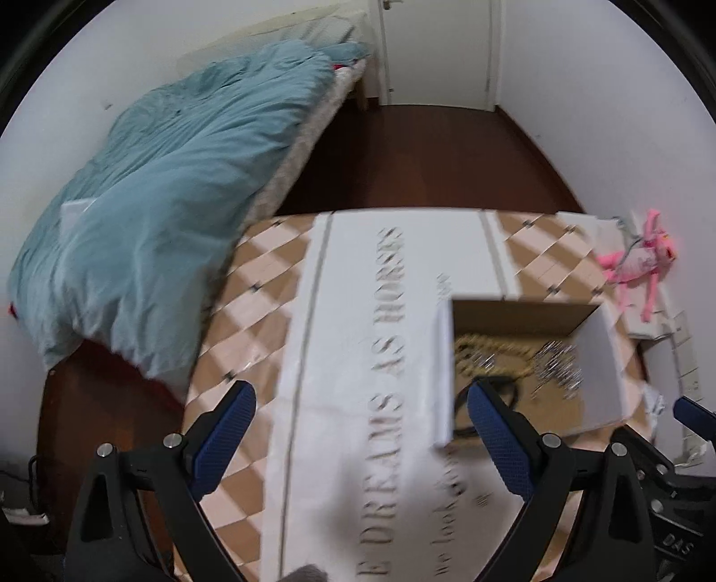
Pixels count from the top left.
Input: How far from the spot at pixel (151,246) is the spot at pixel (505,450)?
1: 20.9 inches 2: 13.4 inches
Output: 2
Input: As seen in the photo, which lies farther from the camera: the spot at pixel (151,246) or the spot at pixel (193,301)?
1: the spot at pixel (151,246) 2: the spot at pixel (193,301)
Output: 2
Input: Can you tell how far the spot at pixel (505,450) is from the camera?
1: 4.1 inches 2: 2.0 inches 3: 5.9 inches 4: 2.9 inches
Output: 4
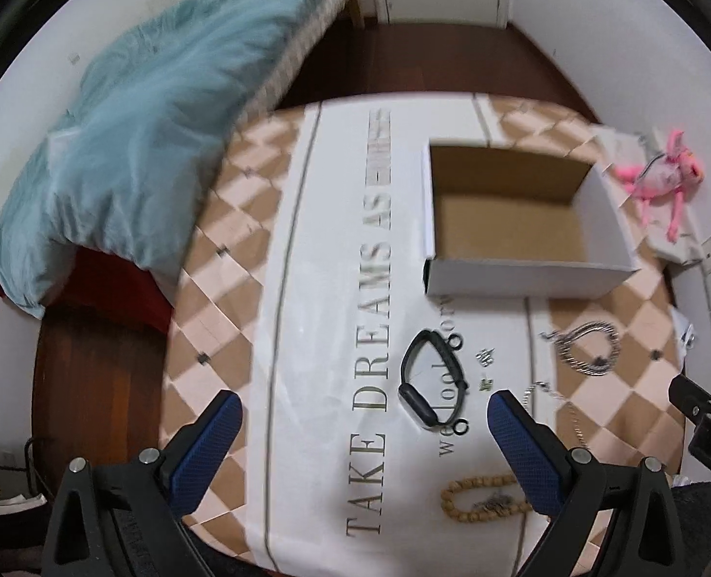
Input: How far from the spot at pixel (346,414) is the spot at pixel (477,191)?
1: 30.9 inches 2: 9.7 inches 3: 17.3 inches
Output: 2
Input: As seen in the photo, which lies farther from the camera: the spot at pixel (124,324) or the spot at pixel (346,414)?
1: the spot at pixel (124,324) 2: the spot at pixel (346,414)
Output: 1
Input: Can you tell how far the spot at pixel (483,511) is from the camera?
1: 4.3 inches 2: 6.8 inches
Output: 2
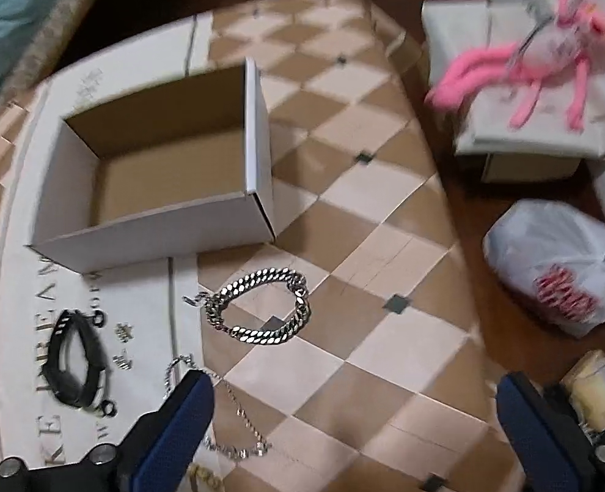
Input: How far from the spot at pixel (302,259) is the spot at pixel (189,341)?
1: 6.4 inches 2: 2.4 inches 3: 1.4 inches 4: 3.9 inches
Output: 4
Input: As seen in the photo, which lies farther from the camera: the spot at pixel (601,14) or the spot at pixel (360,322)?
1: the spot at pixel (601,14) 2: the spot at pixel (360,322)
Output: 1
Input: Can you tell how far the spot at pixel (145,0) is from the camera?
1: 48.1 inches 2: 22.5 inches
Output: 1
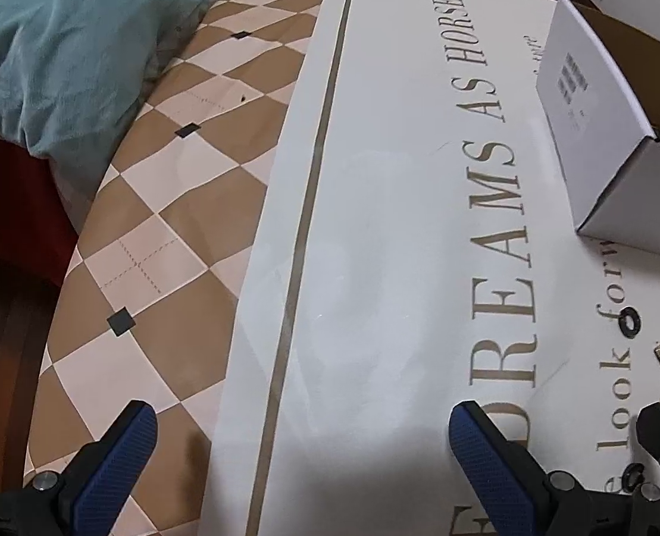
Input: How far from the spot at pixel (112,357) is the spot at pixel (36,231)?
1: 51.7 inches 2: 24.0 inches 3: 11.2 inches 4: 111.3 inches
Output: 3
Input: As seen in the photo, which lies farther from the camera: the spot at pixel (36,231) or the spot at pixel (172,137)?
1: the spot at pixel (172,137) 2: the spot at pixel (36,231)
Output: 2
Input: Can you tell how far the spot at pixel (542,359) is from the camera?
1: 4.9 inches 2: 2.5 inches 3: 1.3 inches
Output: 1
